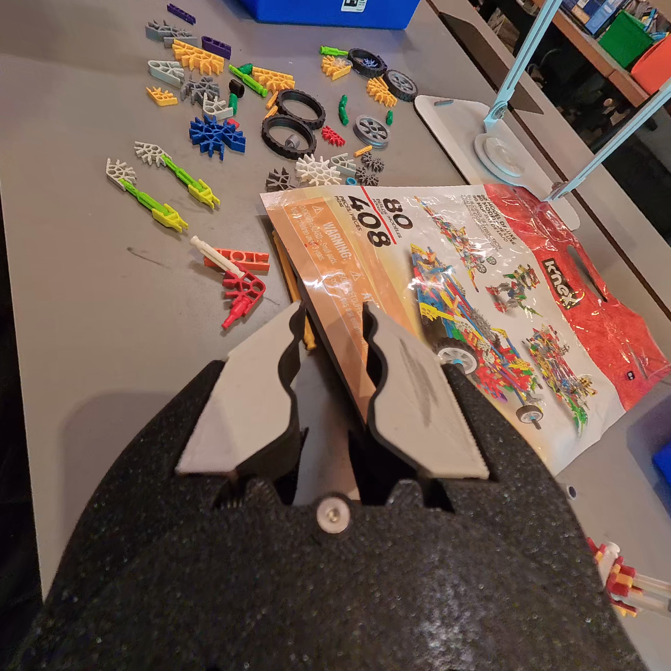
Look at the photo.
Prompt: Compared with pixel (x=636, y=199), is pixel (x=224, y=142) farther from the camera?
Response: no

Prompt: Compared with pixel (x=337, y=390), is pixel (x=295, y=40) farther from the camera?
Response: yes

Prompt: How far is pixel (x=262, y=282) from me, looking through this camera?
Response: around 17.0 cm

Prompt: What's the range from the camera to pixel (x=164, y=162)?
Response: around 18.2 cm

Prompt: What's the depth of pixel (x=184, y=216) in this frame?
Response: around 17.6 cm

